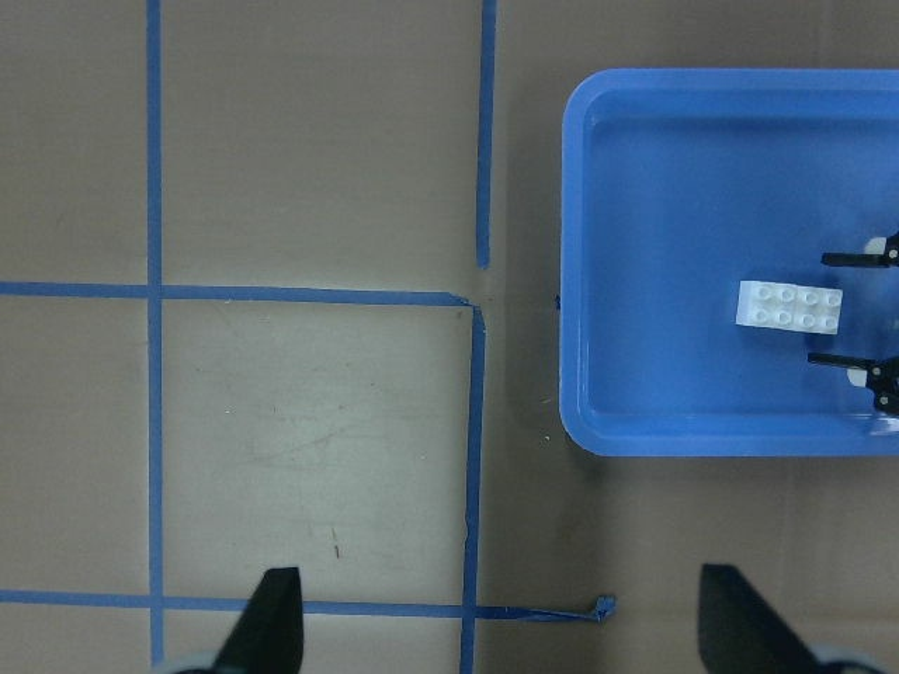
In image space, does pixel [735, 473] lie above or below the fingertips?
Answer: above
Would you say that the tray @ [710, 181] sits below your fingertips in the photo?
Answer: no
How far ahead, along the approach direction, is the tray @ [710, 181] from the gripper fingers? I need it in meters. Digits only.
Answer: 0.331
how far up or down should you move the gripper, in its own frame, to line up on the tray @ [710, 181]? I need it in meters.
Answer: 0.136 up
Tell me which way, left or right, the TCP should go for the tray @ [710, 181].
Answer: right
